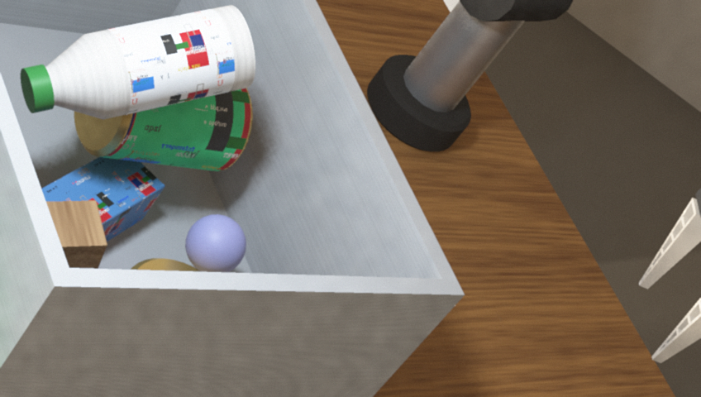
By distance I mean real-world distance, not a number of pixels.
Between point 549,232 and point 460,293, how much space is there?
1.432 feet

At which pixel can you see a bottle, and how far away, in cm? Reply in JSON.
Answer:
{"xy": [146, 65], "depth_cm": 107.9}

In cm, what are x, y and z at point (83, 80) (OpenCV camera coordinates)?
(-17.2, -7.6, 106.9)

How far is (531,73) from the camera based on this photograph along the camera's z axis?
3439mm

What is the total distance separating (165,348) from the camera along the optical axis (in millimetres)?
989

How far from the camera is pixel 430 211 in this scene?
1.424 meters

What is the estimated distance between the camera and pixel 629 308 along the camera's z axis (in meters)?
3.049

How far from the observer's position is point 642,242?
3.227m

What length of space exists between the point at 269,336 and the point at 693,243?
45.1 cm

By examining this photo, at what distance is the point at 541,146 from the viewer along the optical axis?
3.264 metres

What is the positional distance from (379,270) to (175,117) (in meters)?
0.178

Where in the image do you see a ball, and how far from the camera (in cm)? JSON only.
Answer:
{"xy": [216, 244], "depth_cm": 114.6}

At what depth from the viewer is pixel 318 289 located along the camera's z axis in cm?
100.6

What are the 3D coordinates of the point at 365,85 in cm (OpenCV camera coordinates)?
(1.4, -10.2, 150.1)

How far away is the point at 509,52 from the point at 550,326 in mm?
2089

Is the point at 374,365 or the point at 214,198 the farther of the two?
the point at 214,198

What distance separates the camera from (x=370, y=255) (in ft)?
3.728

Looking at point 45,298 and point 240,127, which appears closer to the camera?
point 45,298

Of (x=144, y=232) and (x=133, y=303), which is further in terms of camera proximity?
(x=144, y=232)
